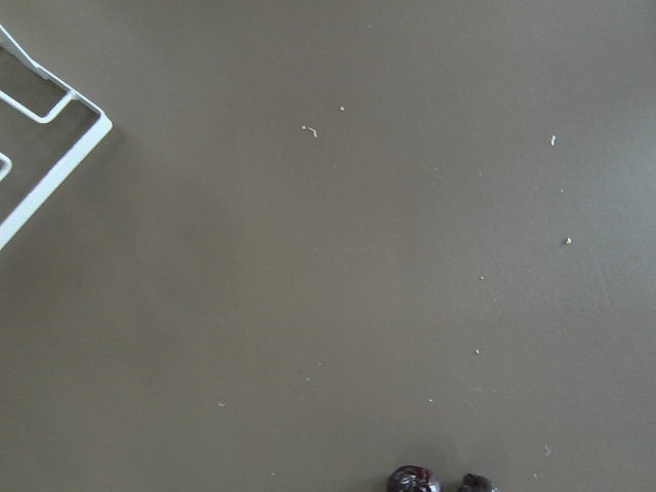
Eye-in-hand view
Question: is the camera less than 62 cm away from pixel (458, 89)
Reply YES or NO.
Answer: YES

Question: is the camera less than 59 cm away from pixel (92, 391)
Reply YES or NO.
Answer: YES

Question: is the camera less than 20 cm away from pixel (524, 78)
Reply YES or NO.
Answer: NO

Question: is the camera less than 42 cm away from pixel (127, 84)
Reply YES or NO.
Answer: YES

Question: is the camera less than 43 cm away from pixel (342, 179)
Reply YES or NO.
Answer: YES

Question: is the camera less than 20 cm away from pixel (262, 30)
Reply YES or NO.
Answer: NO

